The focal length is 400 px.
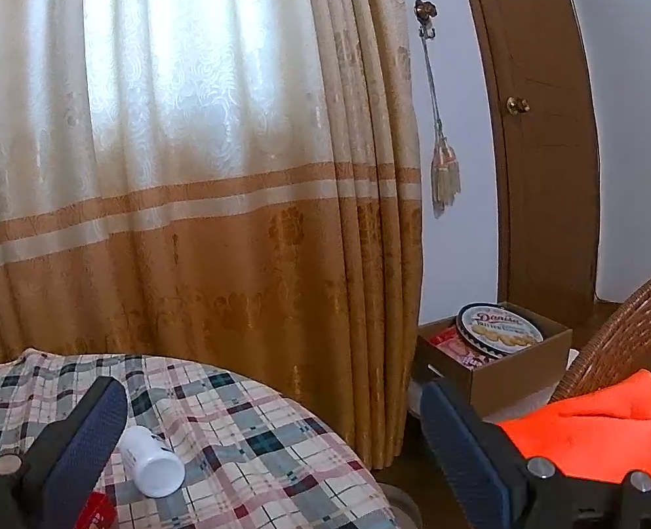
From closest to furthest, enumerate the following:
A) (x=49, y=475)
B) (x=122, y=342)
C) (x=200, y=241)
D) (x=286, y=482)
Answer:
(x=49, y=475) → (x=286, y=482) → (x=122, y=342) → (x=200, y=241)

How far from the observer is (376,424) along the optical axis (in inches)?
34.49

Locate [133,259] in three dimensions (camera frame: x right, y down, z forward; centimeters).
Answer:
(-31.0, -0.8, 60.1)

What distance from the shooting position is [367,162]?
761 mm

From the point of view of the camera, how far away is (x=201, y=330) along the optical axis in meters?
0.718

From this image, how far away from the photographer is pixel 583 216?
1.509 meters

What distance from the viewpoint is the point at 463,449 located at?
8.4 centimetres

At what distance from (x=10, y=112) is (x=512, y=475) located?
2.274 feet

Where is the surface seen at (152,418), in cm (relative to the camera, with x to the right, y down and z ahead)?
(-14.4, 13.2, 30.2)

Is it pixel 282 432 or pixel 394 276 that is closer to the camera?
pixel 282 432

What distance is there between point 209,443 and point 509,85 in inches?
53.03

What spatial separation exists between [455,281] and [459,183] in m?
0.288

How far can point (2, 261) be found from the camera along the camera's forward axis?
47.7 centimetres

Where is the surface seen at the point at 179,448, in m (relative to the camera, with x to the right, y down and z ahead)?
(-0.106, 0.138, 0.264)

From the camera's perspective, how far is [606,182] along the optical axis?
157.2 cm

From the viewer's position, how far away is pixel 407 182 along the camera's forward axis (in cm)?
79.3

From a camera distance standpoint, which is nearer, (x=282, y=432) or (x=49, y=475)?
(x=49, y=475)

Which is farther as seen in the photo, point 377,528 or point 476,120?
point 476,120

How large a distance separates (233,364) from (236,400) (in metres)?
0.459

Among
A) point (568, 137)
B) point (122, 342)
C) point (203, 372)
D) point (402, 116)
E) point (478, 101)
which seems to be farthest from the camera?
point (568, 137)

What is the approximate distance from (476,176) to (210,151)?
2.639 feet

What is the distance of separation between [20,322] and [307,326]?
0.556m

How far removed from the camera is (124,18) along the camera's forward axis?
20.69 inches
